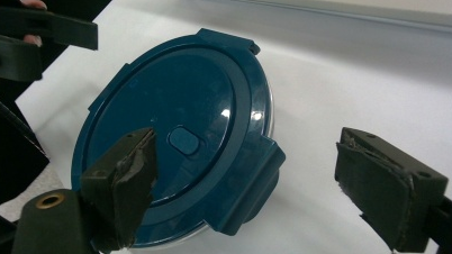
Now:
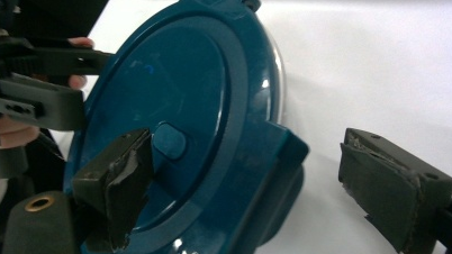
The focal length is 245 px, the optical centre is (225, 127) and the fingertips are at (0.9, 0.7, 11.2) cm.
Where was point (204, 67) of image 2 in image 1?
[216, 91]
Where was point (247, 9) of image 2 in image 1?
[250, 52]
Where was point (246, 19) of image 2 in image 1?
[250, 60]
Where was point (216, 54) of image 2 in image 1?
[225, 81]
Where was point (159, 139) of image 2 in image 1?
[174, 138]
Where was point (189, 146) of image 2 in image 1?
[201, 146]
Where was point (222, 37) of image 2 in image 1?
[230, 69]
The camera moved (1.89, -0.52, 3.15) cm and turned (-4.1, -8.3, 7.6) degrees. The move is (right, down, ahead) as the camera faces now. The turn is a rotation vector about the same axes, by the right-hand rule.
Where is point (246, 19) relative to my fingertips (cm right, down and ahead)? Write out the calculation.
Same point in image 1: (250, 60)
Lens distortion: small
Corrected for the turn = (250, 60) rotated by (4.1, 8.3, -7.6) degrees = (277, 34)
Disparity in x = 277 - 246 = 31 px
Pixels from centre = 277 - 225 = 52 px
Depth = (focal length · move right - pixels from centre · move ahead) / disparity = (245 · 1.89 - 52 · 3.15) / 31 = (463.05 - 163.8) / 31 = 299.25 / 31 = 9.7 cm
Right of the camera = (x - centre x) · depth / focal length = (246 - 225) · 9.7 / 245 = 0.8 cm
Down from the camera = (y - centre y) · depth / focal length = (19 - 127) · 9.7 / 245 = -4.3 cm
Offset = (right, down, depth) - fingertips = (0.8, -4.3, 9.7) - (0.9, 0.7, 11.2) = (-0.1, -5.0, -1.5) cm
Between the fingers? no
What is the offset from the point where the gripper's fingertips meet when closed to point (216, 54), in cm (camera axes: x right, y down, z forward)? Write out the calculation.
Same point in image 1: (225, 81)
Lens distortion: small
Corrected for the turn = (225, 81) rotated by (4.1, 8.3, -7.6) degrees = (253, 60)
Disparity in x = 253 - 216 = 37 px
Pixels from centre = 253 - 225 = 28 px
Depth = (focal length · move right - pixels from centre · move ahead) / disparity = (245 · 1.89 - 28 · 3.15) / 37 = (463.05 - 88.2) / 37 = 374.85 / 37 = 10.1 cm
Right of the camera = (x - centre x) · depth / focal length = (216 - 225) · 10.1 / 245 = -0.4 cm
Down from the camera = (y - centre y) · depth / focal length = (54 - 127) · 10.1 / 245 = -3.0 cm
Offset = (right, down, depth) - fingertips = (-0.4, -3.0, 10.1) - (0.9, 0.7, 11.2) = (-1.3, -3.7, -1.1) cm
Between the fingers? no
